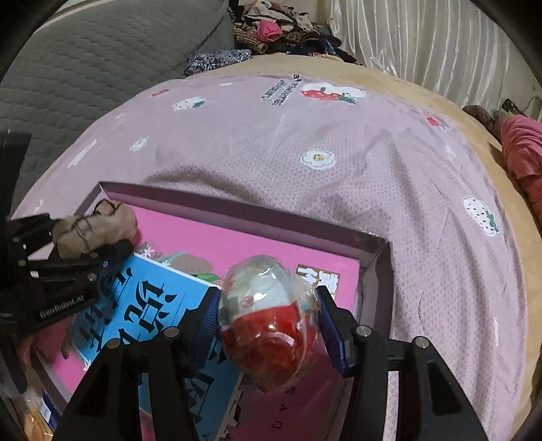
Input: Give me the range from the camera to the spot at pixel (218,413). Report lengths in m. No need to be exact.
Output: Maybe 0.09 m.
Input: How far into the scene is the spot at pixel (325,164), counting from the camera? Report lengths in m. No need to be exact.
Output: I'd say 0.20 m.
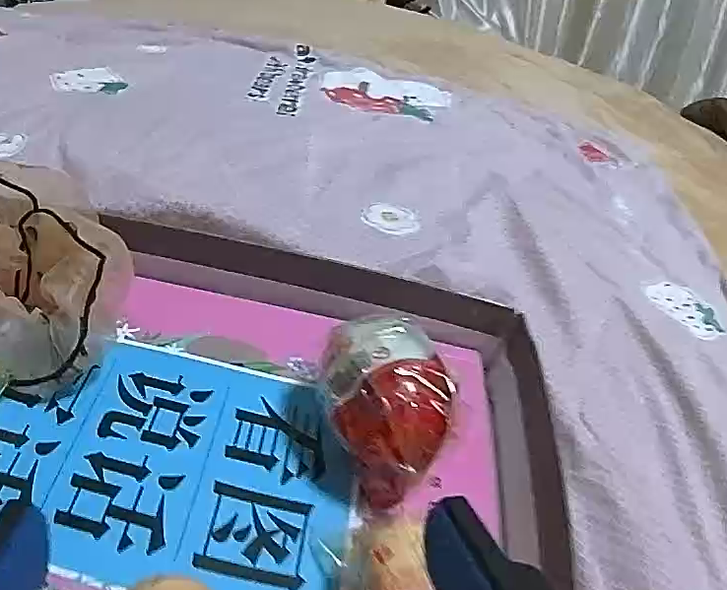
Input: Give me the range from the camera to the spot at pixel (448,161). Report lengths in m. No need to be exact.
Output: Maybe 0.49 m.
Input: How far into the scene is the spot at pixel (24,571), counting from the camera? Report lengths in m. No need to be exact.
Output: I'd say 0.08 m.
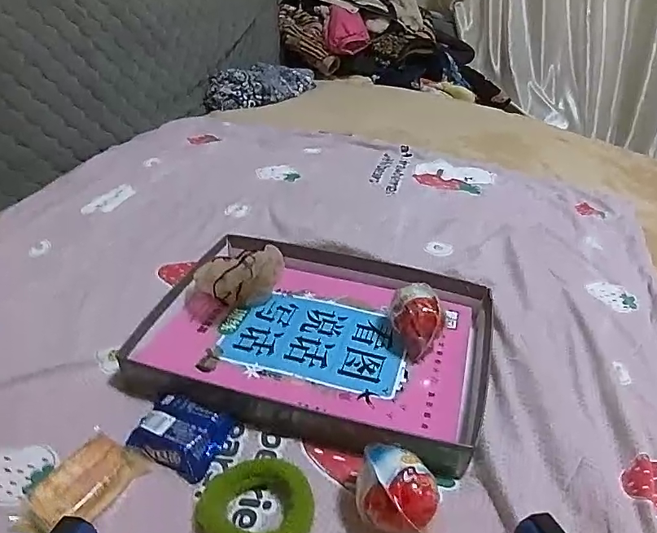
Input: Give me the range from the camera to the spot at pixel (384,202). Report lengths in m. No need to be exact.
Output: Maybe 0.73 m.
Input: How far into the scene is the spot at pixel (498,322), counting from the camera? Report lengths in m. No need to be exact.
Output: I'd say 0.50 m.
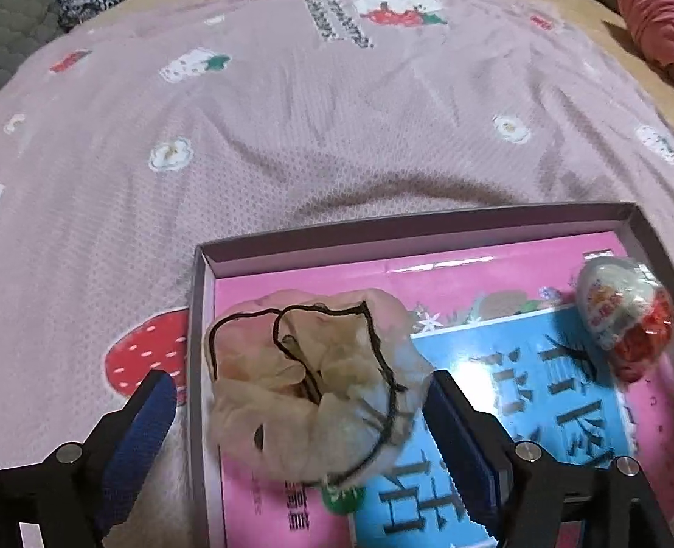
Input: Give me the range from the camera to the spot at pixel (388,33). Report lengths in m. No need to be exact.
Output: Maybe 0.36 m.
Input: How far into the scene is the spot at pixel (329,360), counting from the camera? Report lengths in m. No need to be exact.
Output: I'd say 0.13 m.
